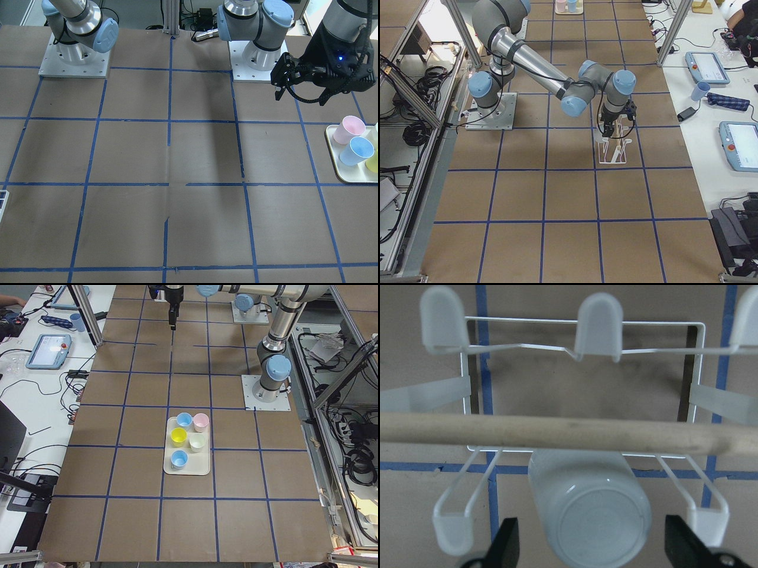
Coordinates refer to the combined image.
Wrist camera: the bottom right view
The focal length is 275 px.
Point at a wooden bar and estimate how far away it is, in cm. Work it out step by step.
Pixel: (556, 432)
Endpoints: (568, 448), (569, 418)
Span in the image = √((569 − 568)² + (448 − 418)²) = 30 px
Physical span ≈ 1.2 cm
Distance = focal length × physical span / span in the image = 275 × 1.2 / 30 = 11.0 cm
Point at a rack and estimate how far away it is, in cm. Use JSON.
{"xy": [599, 320], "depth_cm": 11.6}
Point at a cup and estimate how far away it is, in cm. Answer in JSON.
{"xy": [589, 518], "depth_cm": 13.8}
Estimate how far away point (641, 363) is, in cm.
27.4
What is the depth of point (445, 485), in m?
0.310
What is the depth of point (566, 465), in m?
0.151
